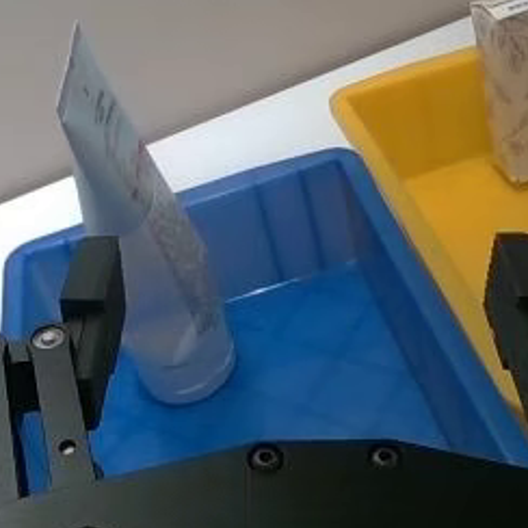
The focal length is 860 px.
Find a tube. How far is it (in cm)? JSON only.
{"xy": [141, 252], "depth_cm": 29.3}
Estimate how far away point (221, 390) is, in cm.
35.1
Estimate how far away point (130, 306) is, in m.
0.304
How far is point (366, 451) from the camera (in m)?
0.121
